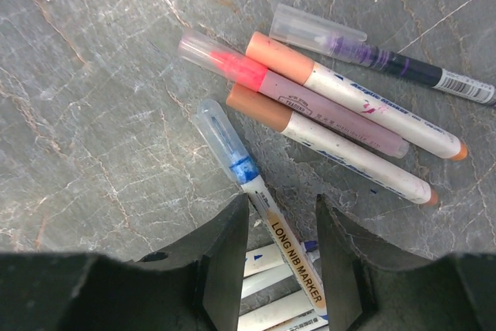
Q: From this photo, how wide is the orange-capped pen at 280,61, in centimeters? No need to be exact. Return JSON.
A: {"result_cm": 1}
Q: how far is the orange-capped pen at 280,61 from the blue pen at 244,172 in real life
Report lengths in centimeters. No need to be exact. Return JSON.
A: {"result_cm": 5}
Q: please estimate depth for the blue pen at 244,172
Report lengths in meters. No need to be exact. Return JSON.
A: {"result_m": 0.14}
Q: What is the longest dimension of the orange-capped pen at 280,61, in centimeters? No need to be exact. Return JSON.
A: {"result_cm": 12}
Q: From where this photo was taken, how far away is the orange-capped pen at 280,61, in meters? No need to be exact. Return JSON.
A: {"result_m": 0.13}
